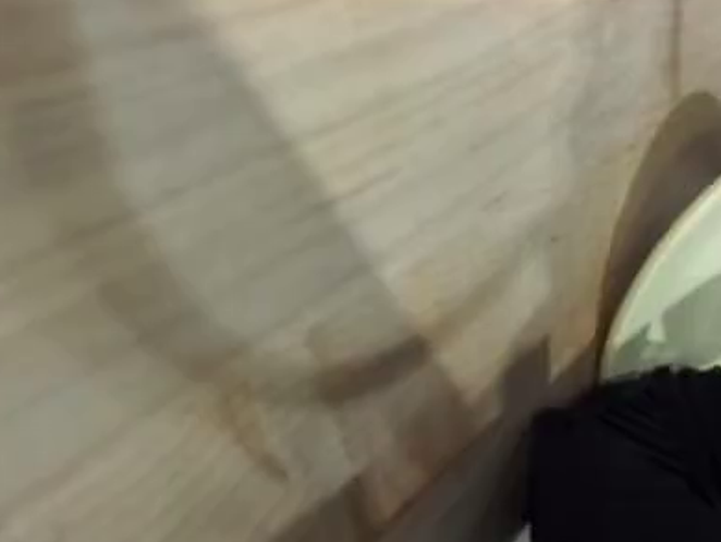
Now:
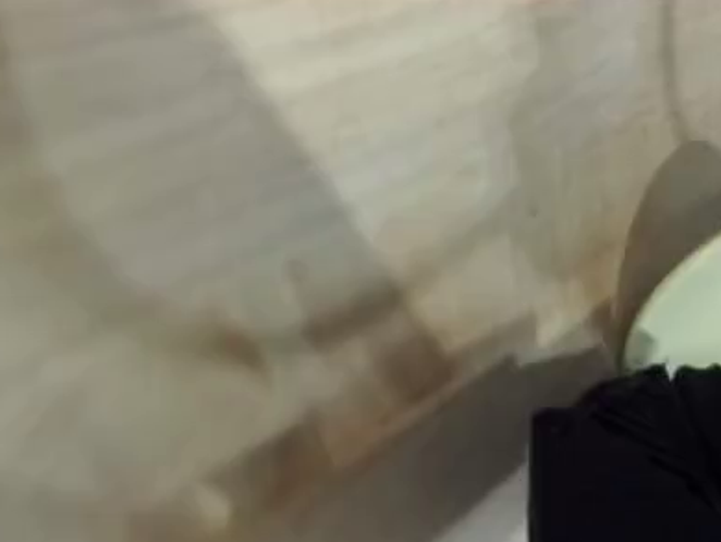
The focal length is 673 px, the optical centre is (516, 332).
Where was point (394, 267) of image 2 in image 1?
[420, 320]
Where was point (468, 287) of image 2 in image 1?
[490, 332]
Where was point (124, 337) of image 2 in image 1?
[111, 457]
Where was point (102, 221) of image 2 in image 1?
[83, 309]
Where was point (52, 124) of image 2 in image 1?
[14, 183]
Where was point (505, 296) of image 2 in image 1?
[523, 336]
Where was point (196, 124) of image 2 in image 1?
[207, 169]
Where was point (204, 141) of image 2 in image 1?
[215, 190]
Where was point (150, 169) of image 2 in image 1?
[147, 233]
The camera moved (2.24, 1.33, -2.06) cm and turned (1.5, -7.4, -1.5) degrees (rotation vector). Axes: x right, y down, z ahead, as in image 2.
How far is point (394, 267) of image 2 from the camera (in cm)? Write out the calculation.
Same point in image 1: (420, 320)
Lens distortion: small
With the camera's turn undone = (420, 320) rotated by (-1.5, 7.4, 1.5) degrees = (508, 336)
Disparity in x = 508 - 394 = 114 px
Pixels from centre = 508 - 516 = -8 px
Depth = (focal length * move right - pixels from centre * move ahead) / disparity = (673 * 2.24 - (-8) * (-2.06)) / 114 = (1507.52 - 16.48) / 114 = 1491.04 / 114 = 13.1 cm
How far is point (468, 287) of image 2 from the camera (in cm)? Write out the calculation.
Same point in image 1: (490, 332)
Lens distortion: small
With the camera's turn undone = (490, 332) rotated by (-1.5, 7.4, 1.5) degrees = (577, 350)
Disparity in x = 577 - 468 = 109 px
Pixels from centre = 577 - 516 = 61 px
Depth = (focal length * move right - pixels from centre * move ahead) / disparity = (673 * 2.24 - 61 * (-2.06)) / 109 = (1507.52 - (-125.66)) / 109 = 1633.18 / 109 = 15.0 cm
